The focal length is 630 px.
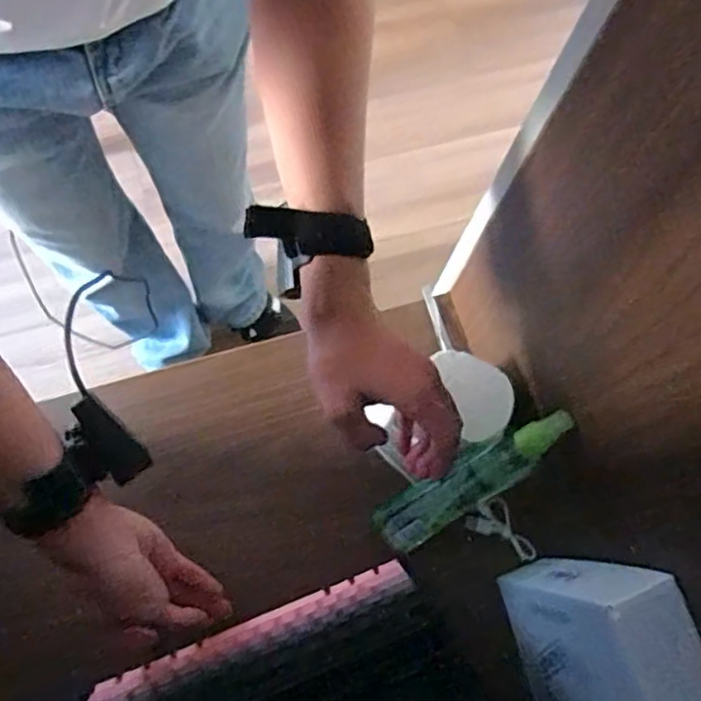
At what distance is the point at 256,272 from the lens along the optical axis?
125.1 centimetres

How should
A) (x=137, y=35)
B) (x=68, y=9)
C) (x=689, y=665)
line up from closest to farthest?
(x=689, y=665), (x=68, y=9), (x=137, y=35)

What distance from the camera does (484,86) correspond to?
1.605 m

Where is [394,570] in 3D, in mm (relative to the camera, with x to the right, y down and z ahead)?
(40, 199, 571)

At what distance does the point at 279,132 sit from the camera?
423mm

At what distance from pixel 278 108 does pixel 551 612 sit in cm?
42.5

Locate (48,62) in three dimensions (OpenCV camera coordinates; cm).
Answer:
(-26.2, -25.0, 54.7)

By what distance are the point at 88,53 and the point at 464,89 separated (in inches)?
49.79

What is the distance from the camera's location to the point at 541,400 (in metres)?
0.505

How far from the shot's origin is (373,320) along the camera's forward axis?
0.423 metres

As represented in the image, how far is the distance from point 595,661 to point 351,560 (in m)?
0.225

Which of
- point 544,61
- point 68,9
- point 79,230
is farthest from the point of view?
point 544,61

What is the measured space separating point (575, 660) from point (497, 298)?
0.285 m

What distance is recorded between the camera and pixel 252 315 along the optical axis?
4.119 ft

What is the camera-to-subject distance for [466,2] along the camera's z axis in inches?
65.95

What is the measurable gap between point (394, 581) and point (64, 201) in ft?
1.790

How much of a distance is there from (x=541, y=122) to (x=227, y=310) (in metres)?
0.893

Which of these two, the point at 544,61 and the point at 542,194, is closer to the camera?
the point at 542,194

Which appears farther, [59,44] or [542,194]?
[59,44]

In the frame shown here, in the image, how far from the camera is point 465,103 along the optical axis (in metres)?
1.619

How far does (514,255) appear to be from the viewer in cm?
48.5

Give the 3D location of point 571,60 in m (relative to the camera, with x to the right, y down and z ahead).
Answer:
(0.121, -0.158, 0.344)

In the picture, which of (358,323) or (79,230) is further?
(79,230)
